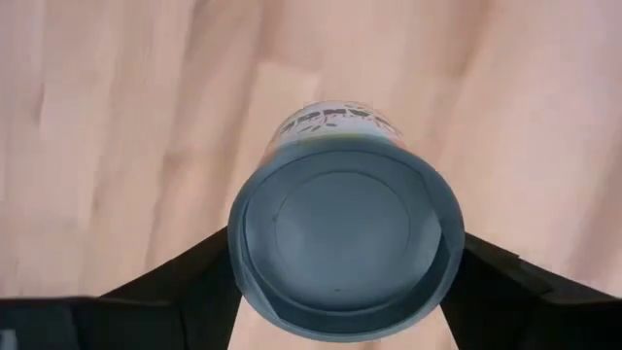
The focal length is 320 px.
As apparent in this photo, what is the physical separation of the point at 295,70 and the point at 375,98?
56 mm

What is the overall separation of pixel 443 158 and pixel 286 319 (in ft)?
0.559

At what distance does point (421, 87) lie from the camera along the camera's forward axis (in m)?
0.209

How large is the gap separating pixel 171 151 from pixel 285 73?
9.6 cm

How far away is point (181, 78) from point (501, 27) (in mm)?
213

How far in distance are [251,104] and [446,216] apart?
0.166 m

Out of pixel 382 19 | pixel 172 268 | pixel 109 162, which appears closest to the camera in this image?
pixel 172 268

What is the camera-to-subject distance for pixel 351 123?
8.4 centimetres

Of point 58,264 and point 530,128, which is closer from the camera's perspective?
point 530,128

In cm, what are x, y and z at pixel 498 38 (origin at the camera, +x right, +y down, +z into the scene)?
(12.2, -9.0, 20.3)

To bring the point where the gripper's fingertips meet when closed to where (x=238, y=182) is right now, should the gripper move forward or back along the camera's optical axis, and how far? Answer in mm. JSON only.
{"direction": "forward", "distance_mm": 115}

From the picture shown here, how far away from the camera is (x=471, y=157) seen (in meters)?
0.215

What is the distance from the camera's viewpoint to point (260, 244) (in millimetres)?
87

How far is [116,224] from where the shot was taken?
0.233 meters

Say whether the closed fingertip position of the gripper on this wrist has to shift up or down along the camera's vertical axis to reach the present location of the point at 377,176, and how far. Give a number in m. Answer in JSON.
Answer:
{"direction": "up", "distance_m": 0.019}

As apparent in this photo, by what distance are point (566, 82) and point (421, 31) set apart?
101 millimetres

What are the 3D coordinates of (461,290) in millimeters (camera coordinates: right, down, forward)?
(40, 30, 83)

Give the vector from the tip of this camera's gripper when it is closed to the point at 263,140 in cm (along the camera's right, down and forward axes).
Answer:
(-4.1, -4.4, 11.0)

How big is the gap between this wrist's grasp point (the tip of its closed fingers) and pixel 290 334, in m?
0.169

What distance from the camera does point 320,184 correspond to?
8.3 cm

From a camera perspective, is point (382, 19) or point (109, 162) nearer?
point (382, 19)

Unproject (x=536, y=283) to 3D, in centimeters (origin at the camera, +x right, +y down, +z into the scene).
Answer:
(4.7, 2.2, 6.4)

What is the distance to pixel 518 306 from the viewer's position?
0.063m

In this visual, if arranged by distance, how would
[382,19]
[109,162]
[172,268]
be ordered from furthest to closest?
[109,162], [382,19], [172,268]

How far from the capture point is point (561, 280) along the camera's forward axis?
0.215 feet

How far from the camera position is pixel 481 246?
0.083 metres

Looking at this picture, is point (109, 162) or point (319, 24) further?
point (109, 162)
